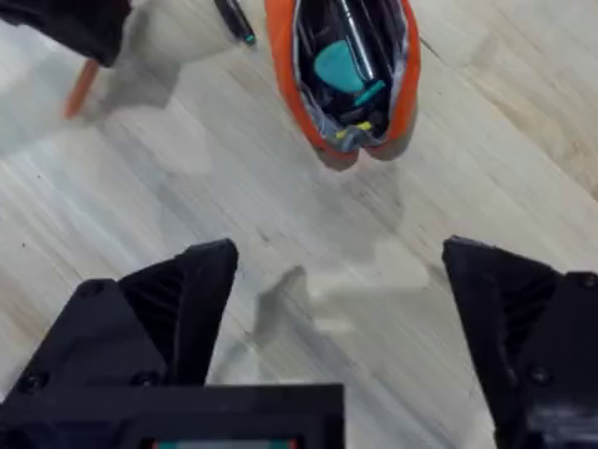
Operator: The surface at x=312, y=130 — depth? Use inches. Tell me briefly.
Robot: Roughly 12.5 inches.
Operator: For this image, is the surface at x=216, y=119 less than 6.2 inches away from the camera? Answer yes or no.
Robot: No.
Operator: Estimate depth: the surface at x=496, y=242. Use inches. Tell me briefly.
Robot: About 14.0 inches.
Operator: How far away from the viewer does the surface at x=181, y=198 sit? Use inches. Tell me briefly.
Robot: The surface at x=181, y=198 sits about 15.1 inches away.
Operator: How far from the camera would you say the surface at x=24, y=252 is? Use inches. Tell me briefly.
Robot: I'd estimate 15.4 inches.
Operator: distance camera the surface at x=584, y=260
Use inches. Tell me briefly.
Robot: Around 13.6 inches.
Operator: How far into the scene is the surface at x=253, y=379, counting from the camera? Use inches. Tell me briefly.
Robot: Roughly 14.4 inches from the viewpoint.
